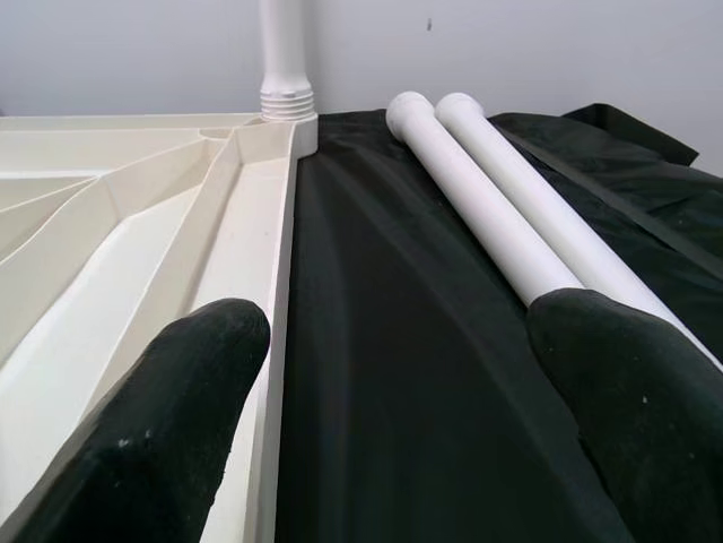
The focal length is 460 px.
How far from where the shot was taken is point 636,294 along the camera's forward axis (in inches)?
8.60

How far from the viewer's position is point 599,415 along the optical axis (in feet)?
0.25

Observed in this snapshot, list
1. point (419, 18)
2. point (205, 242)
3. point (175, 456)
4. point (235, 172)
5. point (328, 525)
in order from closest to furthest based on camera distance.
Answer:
point (175, 456)
point (328, 525)
point (205, 242)
point (235, 172)
point (419, 18)

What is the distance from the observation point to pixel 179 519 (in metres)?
0.06

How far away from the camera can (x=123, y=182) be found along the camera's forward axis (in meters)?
0.31

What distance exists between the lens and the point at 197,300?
9.13 inches

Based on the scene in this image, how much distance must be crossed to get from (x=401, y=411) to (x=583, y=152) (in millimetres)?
357

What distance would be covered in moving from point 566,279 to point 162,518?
209mm

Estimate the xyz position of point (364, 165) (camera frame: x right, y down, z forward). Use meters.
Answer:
(0.002, -0.083, 0.377)

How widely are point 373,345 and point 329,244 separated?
0.286 feet

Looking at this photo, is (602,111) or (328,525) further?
(602,111)

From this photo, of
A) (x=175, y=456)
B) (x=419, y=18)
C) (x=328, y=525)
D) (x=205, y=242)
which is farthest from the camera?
(x=419, y=18)

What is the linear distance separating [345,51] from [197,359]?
1.573 feet

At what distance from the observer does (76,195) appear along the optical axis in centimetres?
27.3

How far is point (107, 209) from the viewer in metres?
0.30

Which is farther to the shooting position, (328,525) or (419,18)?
(419,18)

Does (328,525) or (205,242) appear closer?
(328,525)

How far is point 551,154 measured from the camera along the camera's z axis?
425 mm

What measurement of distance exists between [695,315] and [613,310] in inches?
7.87

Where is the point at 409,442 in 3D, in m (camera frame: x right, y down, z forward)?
(0.018, 0.065, 0.167)

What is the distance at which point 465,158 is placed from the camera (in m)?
0.33

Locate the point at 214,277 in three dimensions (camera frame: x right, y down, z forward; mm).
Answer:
(-80, 6, 245)

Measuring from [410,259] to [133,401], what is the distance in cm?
20.8
